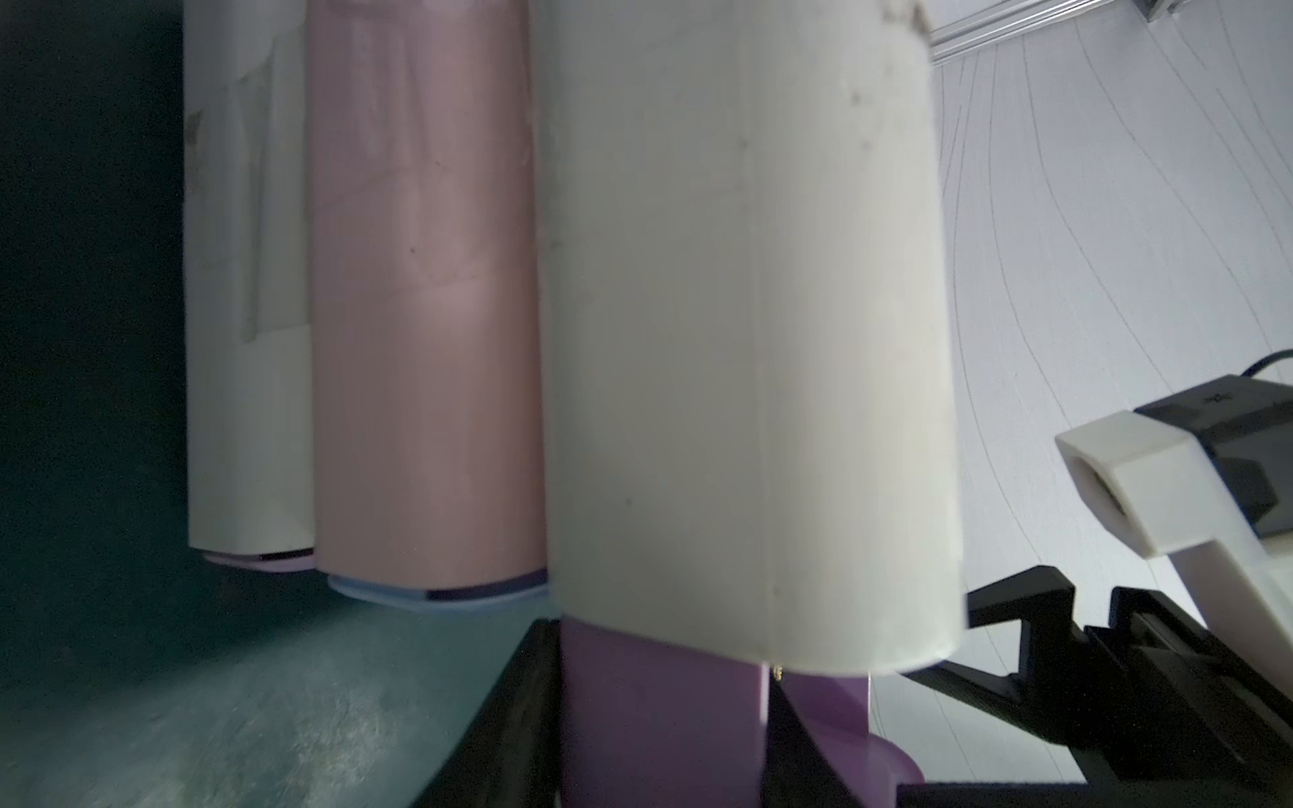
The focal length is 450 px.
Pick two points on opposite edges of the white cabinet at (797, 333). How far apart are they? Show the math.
Physical size: about 6.0 cm
Edge pixels: (542, 343), (950, 328)
Size in pixels = sqrt((950 - 542)^2 + (343 - 328)^2) = 408 px
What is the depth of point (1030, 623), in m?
0.214
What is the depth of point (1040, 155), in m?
0.577
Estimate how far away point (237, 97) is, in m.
0.108
